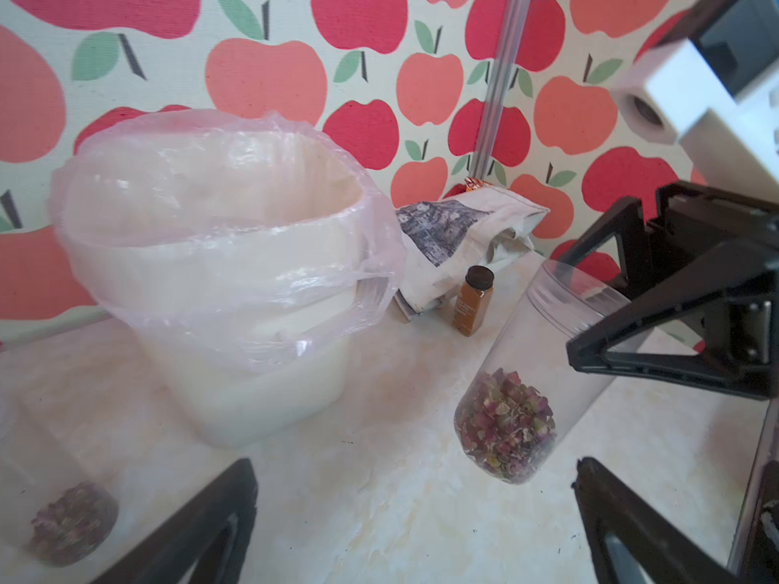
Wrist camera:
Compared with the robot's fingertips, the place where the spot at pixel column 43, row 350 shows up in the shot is higher.
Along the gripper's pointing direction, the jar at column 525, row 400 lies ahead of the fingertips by 77mm.
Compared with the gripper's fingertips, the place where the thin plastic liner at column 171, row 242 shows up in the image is higher.
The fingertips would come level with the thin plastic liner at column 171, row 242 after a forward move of 126mm.
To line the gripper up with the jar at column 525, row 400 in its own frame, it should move 62mm right and 51mm down.
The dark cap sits 419mm from the gripper's fingertips.
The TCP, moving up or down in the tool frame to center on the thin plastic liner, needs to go 21mm up.
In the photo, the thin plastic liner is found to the left of the gripper.
